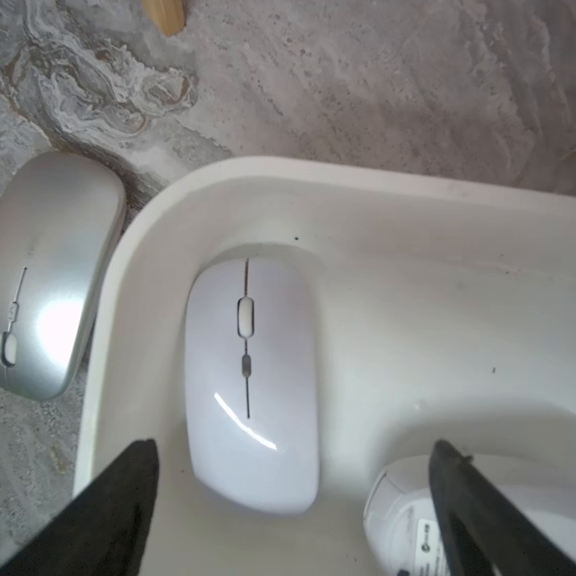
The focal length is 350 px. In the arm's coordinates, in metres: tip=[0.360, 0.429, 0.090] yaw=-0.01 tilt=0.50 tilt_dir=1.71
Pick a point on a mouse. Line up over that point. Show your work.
Mouse: at (248, 311)
Where the gripper would land: (304, 397)
Error right in the image ≈ -0.024 m
Error up in the image ≈ 0.033 m
Image right, in the arm's axes = (cos(yaw), sin(yaw)) = (cos(-0.01), sin(-0.01)) = (1.000, -0.010)
Image up, in the arm's axes = (-sin(yaw), cos(yaw)) = (0.010, 1.000)
Move = error right * image right + error up * image up = -0.024 * (1.000, -0.010) + 0.033 * (0.010, 1.000) = (-0.024, 0.033) m
Target = tip + move = (0.360, 0.429) + (-0.024, 0.033) = (0.336, 0.462) m
Distance to move = sqrt((-0.024)^2 + 0.033^2) = 0.041 m
Lined up before moving (within 0.02 m)? 0.041 >= 0.02, so no
